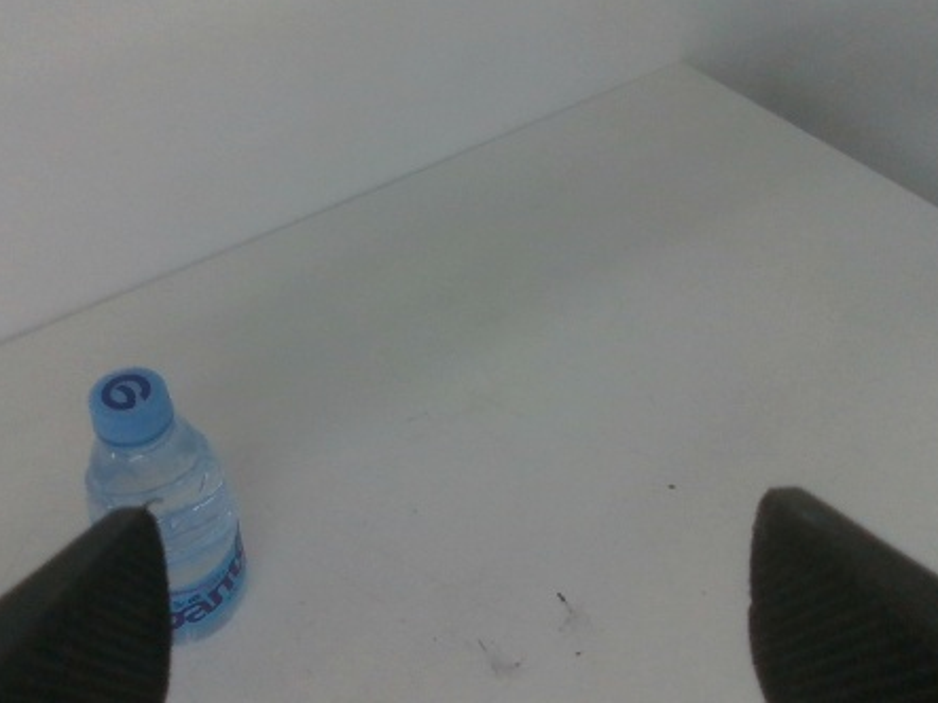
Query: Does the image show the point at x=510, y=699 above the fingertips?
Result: no
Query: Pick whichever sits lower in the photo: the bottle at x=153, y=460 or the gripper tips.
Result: the gripper tips
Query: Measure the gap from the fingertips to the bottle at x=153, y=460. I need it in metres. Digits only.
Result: 0.302
